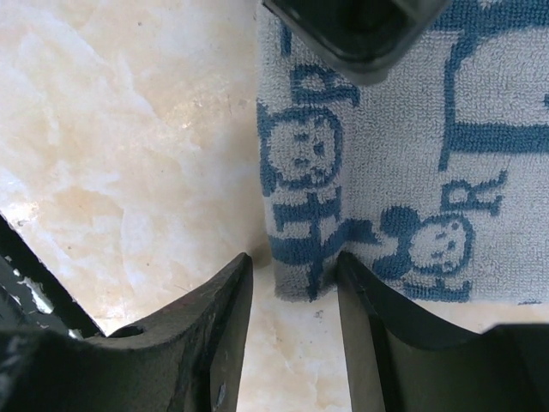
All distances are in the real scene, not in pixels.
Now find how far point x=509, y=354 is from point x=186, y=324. It's about 63 millimeters.
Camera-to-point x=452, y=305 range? It's 157 millimeters away.
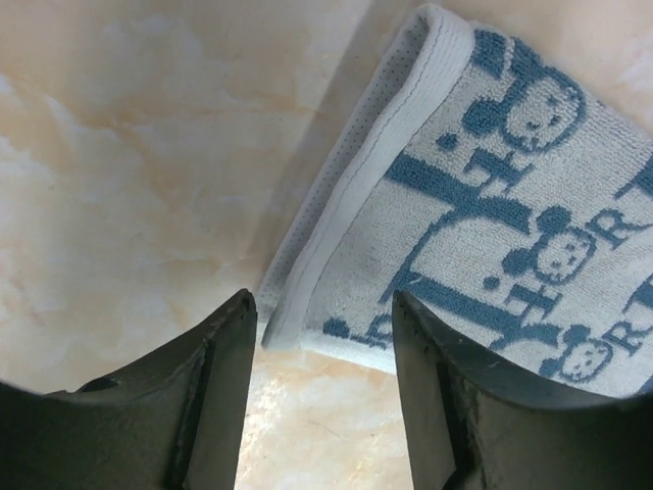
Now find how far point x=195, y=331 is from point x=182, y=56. It's about 77 millimeters.
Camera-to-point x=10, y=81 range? It's 118 millimeters away.
